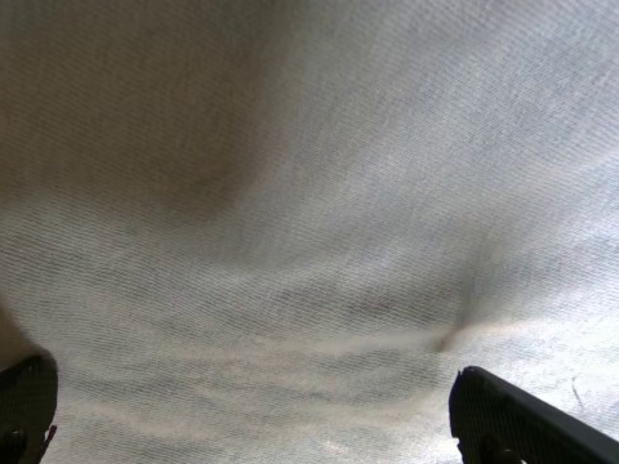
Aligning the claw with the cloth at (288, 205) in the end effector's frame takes 1 cm to the right and 4 cm up.
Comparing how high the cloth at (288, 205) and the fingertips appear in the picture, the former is higher.
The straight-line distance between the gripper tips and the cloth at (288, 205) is 4 cm.
